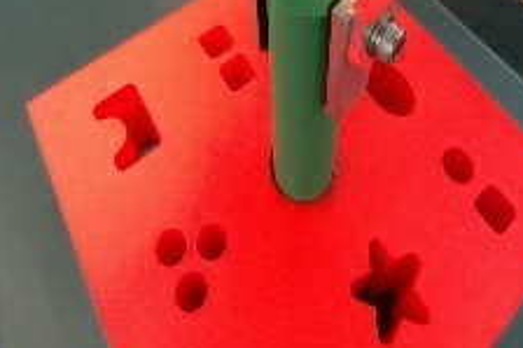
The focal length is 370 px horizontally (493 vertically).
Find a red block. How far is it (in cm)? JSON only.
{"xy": [211, 290], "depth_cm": 17.0}
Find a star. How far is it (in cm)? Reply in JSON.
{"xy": [388, 288], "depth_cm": 20.1}
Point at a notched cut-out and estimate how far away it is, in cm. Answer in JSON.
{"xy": [124, 106], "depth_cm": 22.4}
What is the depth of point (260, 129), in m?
0.21
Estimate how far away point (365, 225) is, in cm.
18.6
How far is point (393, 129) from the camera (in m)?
0.21
